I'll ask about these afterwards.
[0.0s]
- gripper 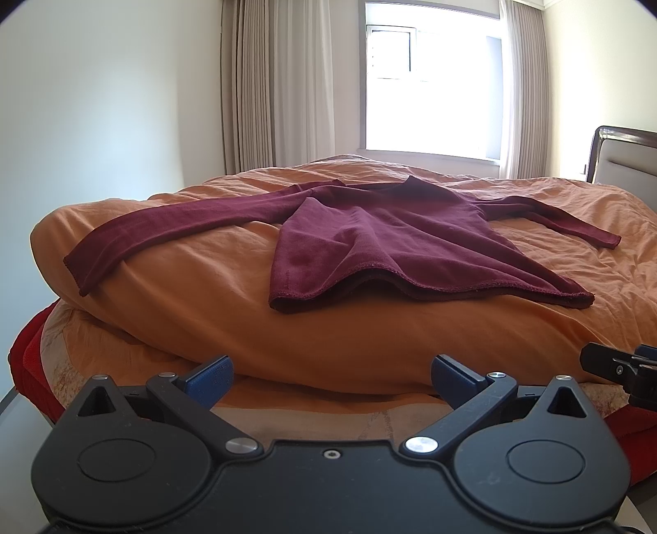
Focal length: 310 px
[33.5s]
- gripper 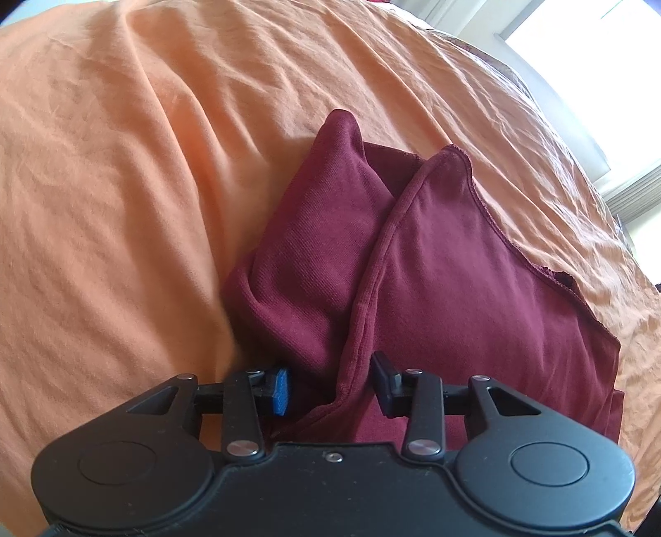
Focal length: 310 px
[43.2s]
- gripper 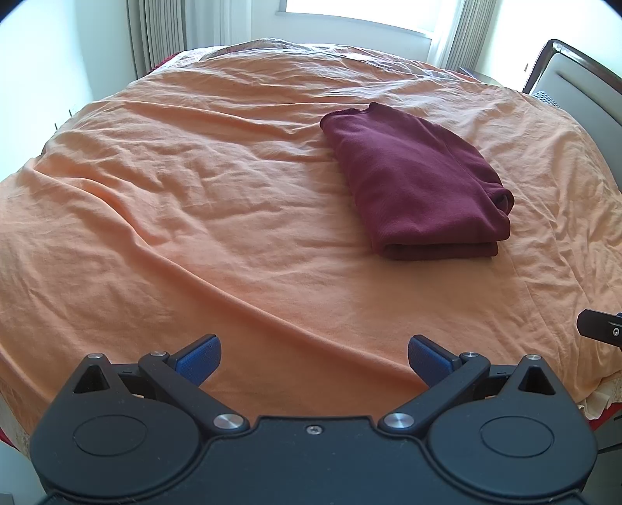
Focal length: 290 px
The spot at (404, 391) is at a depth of 0.22 m.
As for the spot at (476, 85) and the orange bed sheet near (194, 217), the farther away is the spot at (476, 85).
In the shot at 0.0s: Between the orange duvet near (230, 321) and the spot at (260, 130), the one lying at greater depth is the spot at (260, 130).
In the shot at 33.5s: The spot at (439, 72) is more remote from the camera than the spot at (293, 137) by 0.14 m.
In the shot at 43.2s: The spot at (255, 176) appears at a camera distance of 0.36 m.
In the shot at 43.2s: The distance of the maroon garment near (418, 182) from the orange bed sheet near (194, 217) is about 0.27 m.
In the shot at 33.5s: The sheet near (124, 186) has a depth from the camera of 0.11 m.
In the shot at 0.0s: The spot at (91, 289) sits 0.31 m from the camera.
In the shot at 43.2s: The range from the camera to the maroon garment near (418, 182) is 0.32 m.
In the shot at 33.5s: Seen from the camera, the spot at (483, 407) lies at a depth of 0.08 m.
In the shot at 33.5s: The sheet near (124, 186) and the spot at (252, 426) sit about 0.12 m from each other.
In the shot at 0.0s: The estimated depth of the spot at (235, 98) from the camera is 2.50 m.
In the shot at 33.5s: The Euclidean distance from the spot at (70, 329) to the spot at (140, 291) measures 0.04 m.
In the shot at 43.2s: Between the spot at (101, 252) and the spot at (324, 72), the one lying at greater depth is the spot at (324, 72).
